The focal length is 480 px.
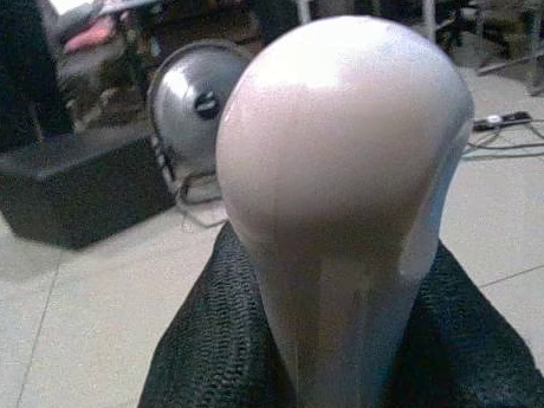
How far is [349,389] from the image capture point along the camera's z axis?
6.5 centimetres

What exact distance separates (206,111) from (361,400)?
1.460m

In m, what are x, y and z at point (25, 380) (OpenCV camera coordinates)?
(-0.553, 0.396, 1.097)

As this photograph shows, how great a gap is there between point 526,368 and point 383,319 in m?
0.021

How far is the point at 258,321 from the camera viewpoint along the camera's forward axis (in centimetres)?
6.1

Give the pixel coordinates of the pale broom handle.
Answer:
(340,183)

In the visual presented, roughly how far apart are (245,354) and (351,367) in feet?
0.046

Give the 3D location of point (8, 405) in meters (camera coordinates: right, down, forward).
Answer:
(-0.562, 0.430, 1.046)

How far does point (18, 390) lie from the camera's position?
1075mm

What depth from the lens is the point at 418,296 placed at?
0.221 ft

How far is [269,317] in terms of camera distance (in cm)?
6.0

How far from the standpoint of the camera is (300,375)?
6.4cm

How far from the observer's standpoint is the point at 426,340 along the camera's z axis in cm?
6.6

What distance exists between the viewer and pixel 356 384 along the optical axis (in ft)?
0.213
